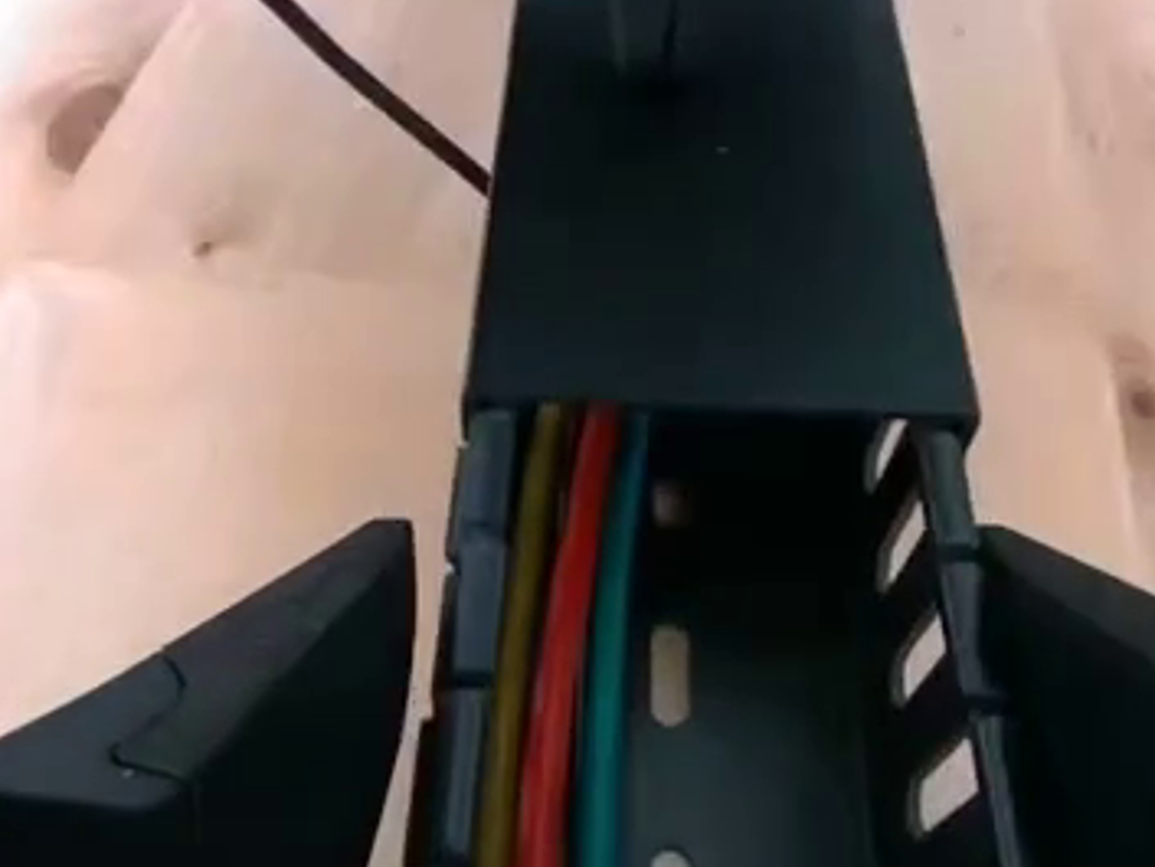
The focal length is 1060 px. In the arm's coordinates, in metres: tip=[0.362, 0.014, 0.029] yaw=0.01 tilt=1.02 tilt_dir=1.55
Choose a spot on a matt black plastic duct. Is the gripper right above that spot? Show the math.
Matt black plastic duct: at (711, 227)
Where the gripper would land: (685, 644)
Gap right in the picture ≈ 0.002 m
Gap up in the picture ≈ 0.038 m
Picture right, in the arm's axes = (cos(yaw), sin(yaw)) = (cos(0.01), sin(0.01)) = (1.000, 0.010)
Picture up, in the arm's axes = (-sin(yaw), cos(yaw)) = (-0.010, 1.000)
Move = gap right · picture right + gap up · picture up = 0.002 · (1.000, 0.010) + 0.038 · (-0.010, 1.000) = (0.002, 0.038) m
New position = tip + move = (0.362, 0.014) + (0.002, 0.038) = (0.364, 0.052) m
Length of the move = √(0.002² + 0.038²) = 0.038 m
Lined up (within 0.02 m)? 0.038 ≥ 0.02, so no
